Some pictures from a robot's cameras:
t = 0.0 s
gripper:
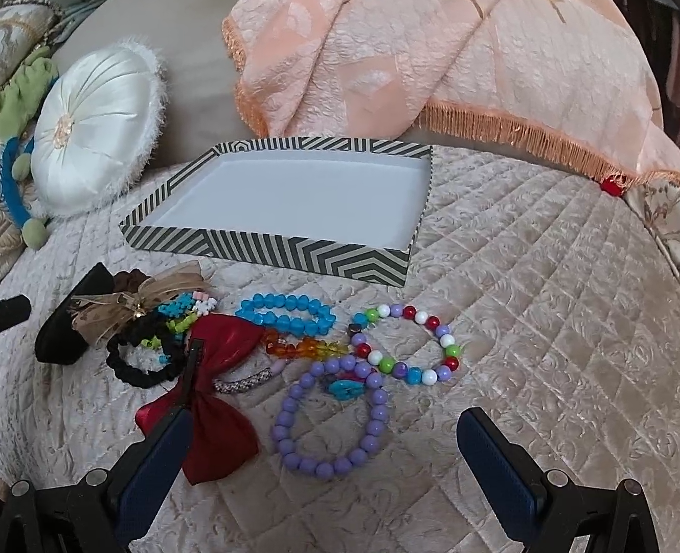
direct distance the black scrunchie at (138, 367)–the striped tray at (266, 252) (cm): 14.2
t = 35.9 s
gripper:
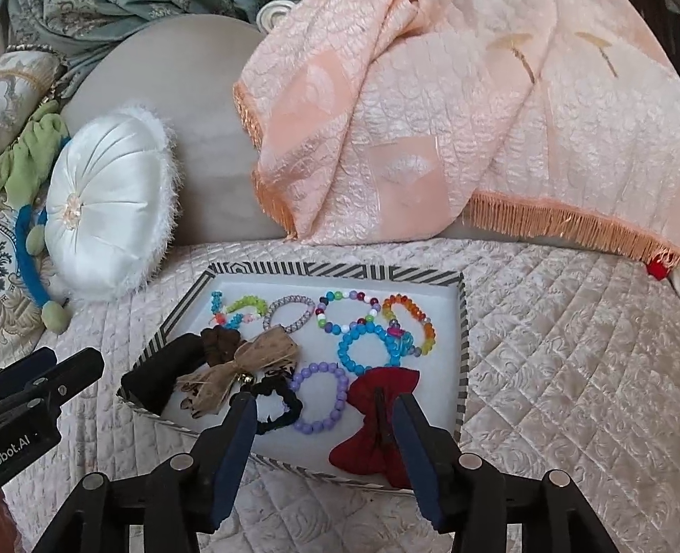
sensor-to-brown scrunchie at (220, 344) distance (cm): 30.8
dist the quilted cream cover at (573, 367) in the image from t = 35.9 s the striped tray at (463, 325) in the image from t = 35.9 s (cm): 13.1
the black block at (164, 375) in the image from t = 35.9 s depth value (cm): 27.9
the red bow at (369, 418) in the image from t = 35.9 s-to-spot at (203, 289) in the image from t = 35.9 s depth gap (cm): 16.8
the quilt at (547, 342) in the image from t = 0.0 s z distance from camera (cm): 19.4
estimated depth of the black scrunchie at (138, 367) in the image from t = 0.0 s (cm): 20.0
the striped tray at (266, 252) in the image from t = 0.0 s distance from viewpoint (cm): 26.1
